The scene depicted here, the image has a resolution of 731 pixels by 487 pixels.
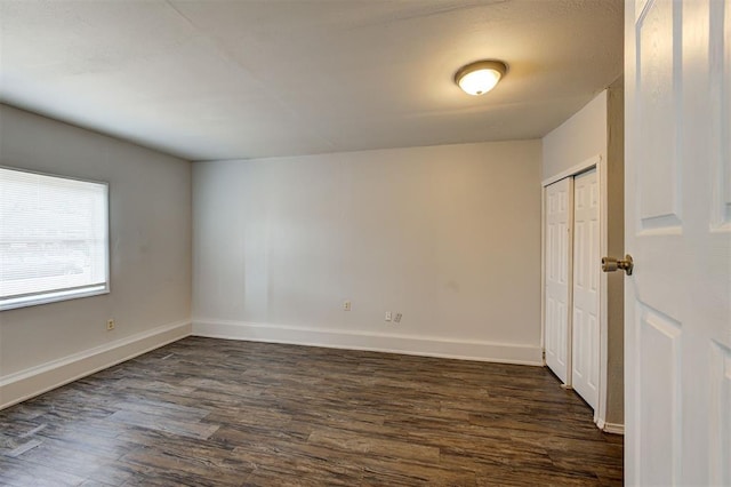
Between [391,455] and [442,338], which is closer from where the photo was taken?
[391,455]

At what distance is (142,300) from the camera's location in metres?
3.76

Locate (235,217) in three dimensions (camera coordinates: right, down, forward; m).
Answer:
(-1.84, -0.36, 4.36)

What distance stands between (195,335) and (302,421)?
284cm

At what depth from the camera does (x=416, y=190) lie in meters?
3.75

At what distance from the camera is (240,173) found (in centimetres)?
433

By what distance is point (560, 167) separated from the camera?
2.97 m

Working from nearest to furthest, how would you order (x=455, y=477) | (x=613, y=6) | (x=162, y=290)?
1. (x=613, y=6)
2. (x=455, y=477)
3. (x=162, y=290)

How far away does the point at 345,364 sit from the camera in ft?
11.3

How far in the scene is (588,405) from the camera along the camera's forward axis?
8.29 feet

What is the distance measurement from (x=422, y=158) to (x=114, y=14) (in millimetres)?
2930

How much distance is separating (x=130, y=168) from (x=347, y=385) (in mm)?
3476

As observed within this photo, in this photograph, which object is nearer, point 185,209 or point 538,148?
point 538,148

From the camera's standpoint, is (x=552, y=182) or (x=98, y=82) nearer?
(x=98, y=82)

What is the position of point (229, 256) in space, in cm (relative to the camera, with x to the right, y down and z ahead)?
(-195, 19, 439)

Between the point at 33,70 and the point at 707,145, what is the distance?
3304 millimetres

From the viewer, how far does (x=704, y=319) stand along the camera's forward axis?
0.59 meters

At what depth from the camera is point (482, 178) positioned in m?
3.56

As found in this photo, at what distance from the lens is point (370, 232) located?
389 cm

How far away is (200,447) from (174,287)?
277cm

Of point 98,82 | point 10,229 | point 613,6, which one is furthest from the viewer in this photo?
point 10,229

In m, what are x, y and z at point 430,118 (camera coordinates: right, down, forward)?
(0.59, -1.15, 2.83)

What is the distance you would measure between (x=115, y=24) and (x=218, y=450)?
2533mm
